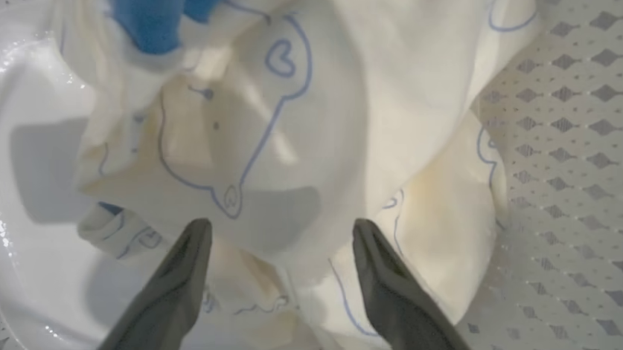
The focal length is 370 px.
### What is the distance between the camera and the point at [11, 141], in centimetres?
Close to 15.2 cm.

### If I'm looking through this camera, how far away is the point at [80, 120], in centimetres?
Roughly 15.8 cm.

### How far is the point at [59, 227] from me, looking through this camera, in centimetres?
Roughly 16.5 cm from the viewpoint.

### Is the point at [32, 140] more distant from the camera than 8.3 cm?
yes

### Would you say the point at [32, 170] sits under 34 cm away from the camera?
yes

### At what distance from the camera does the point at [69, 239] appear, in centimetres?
16.8 cm or so.

